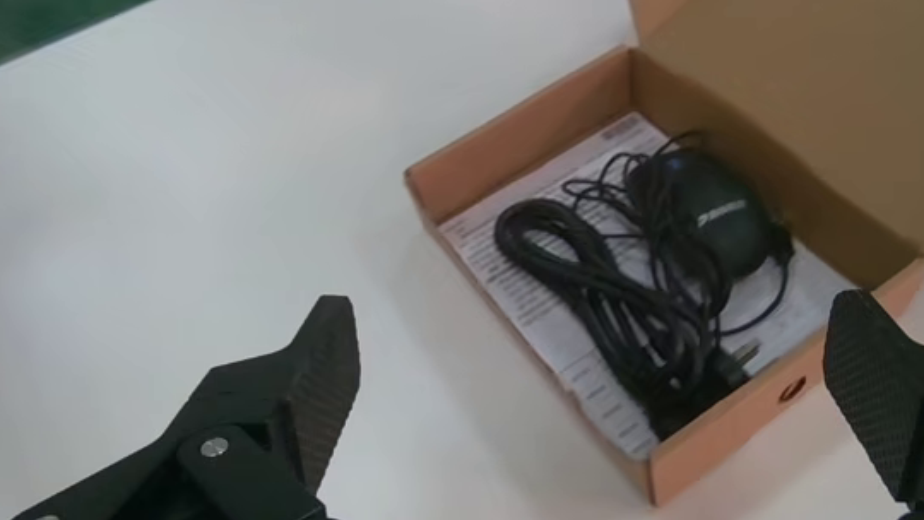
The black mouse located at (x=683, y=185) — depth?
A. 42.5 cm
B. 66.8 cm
A. 42.5 cm

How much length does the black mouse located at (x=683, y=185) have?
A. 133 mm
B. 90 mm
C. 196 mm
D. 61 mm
B. 90 mm

